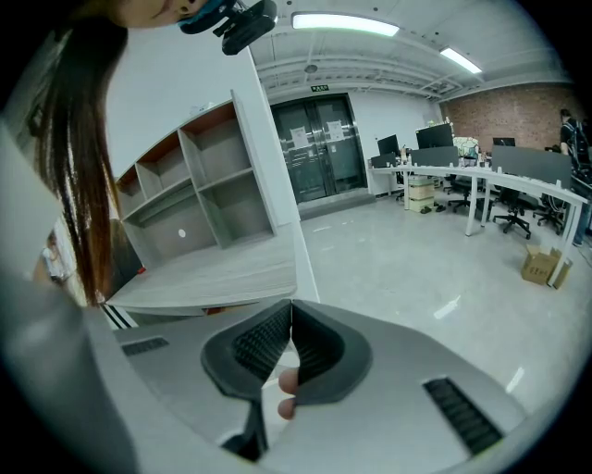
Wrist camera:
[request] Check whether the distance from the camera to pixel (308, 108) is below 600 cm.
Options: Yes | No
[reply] Yes
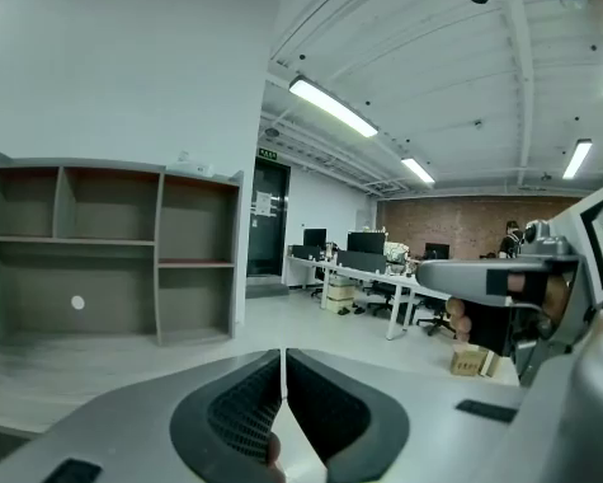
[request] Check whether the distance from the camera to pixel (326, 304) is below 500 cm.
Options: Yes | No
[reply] Yes
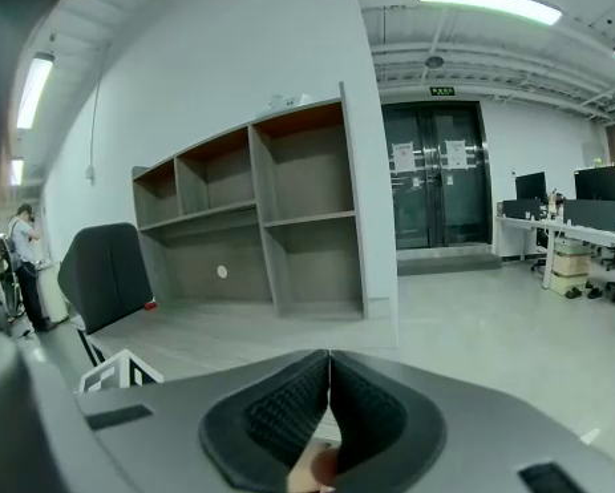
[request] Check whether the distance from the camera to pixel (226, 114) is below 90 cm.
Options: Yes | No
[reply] Yes
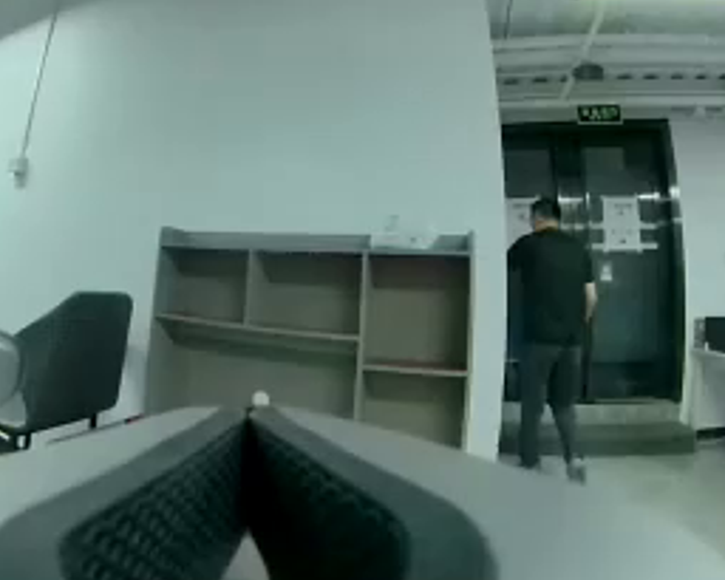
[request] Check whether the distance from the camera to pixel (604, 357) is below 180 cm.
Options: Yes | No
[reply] No
